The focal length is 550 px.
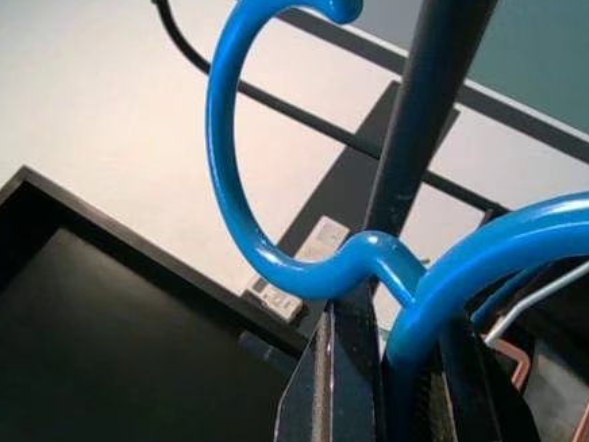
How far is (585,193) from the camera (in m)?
0.061

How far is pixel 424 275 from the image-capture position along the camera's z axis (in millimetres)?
73

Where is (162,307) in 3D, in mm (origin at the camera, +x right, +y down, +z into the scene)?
(-314, 207, 1338)

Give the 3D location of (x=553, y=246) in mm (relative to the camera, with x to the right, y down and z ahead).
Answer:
(30, 3, 61)

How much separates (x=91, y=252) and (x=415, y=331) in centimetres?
144.5

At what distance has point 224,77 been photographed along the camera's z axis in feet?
0.343

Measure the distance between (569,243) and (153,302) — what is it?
4.432 ft

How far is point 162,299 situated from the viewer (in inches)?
53.01

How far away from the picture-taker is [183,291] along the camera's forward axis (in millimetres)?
1350

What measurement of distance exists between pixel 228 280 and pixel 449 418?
4.386 ft

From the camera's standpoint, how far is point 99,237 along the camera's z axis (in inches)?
56.24

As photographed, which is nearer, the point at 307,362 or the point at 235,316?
the point at 307,362

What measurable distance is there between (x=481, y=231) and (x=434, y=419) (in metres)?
0.026

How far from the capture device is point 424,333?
7.1 cm

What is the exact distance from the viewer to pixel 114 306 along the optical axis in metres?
1.349

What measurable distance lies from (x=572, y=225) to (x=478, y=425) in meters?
0.028

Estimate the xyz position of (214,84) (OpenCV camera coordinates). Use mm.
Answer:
(-15, -26, 106)

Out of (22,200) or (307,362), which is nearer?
(307,362)

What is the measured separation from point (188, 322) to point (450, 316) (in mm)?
1295

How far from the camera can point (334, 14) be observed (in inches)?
3.34

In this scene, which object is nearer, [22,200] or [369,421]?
[369,421]
